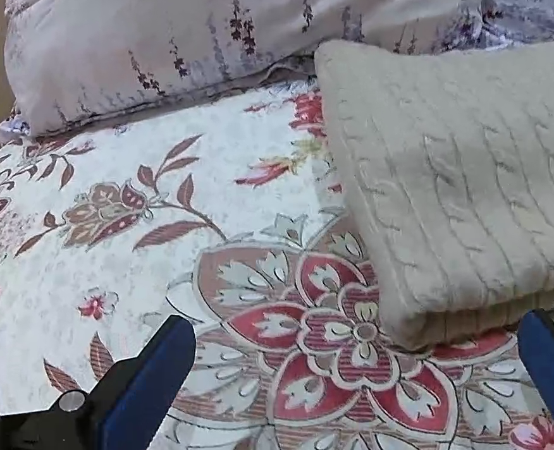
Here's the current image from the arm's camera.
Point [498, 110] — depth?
15.7 centimetres
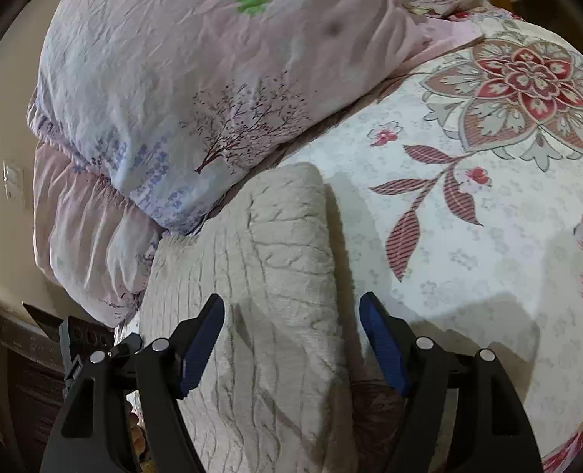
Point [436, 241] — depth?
10.4 centimetres
